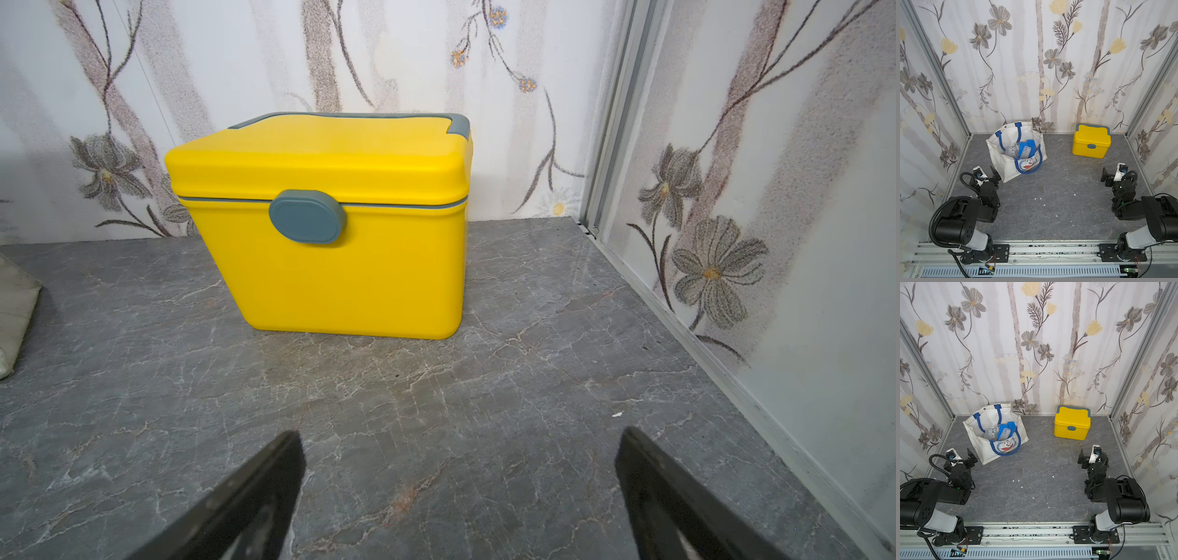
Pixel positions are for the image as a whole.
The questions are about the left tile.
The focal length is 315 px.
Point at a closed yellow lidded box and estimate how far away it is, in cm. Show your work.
Position in the image: (349, 271)
Edges: (194, 221), (466, 227)
Apparent size = sqrt((466 - 194)^2 + (227 - 221)^2) = 272 px
Physical size ≈ 19.7 cm
Distance from the camera = focal length * physical size / apparent size = 315 * 19.7 / 272 = 22.8 cm
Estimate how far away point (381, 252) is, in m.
0.225
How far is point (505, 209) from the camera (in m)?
0.487
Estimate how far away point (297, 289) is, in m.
0.251
